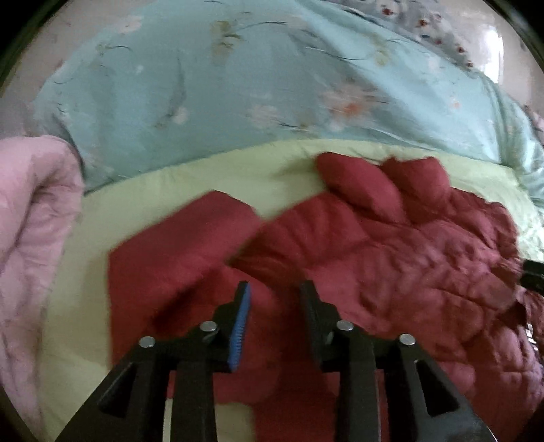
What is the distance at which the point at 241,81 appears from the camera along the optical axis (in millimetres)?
294

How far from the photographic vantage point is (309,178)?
1.101 feet

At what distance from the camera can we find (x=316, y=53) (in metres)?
0.248

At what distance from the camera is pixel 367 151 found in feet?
1.118

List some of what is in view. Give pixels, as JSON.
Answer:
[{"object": "loose sleeve", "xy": [176, 244]}]

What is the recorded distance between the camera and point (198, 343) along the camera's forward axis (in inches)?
2.55

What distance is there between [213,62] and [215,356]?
0.383 metres

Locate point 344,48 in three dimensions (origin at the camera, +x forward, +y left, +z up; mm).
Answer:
(233, -119, 275)

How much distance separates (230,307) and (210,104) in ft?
1.166

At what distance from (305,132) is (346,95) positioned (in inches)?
4.13

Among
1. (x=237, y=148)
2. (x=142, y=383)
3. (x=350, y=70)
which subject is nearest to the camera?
(x=142, y=383)

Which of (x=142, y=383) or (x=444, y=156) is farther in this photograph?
(x=444, y=156)

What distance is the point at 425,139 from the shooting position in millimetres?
321

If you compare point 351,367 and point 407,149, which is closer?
point 351,367

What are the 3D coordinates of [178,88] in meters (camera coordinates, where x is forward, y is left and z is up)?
(0.300, 0.163, 0.243)

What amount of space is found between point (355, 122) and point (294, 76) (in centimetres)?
13.6

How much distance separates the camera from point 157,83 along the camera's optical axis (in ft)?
0.943

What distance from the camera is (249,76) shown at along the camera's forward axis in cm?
28.7
